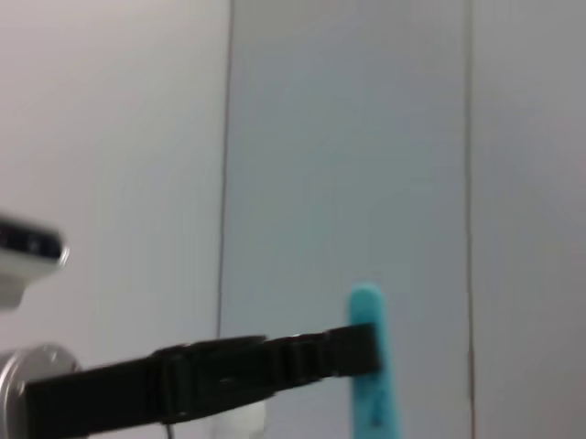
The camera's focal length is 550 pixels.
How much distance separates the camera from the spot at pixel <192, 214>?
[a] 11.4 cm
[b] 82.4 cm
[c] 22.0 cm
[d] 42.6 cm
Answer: b
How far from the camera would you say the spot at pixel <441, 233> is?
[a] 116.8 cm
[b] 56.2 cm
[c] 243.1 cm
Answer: b
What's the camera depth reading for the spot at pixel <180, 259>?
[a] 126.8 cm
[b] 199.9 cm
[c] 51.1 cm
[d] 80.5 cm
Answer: d
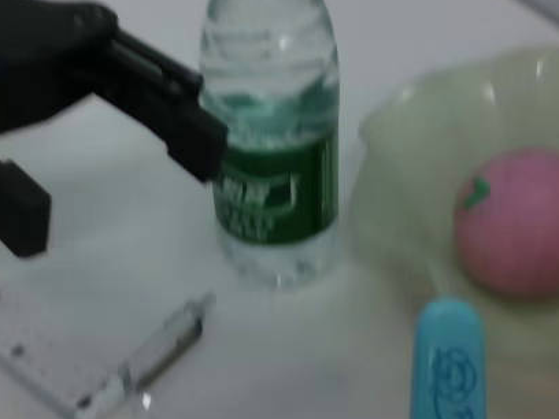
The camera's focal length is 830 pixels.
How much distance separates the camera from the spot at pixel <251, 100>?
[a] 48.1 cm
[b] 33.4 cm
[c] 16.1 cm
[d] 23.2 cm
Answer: b
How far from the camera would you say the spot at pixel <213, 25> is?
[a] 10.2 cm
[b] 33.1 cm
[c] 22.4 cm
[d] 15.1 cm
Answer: b
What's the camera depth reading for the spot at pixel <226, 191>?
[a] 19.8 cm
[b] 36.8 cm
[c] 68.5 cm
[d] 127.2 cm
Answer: b
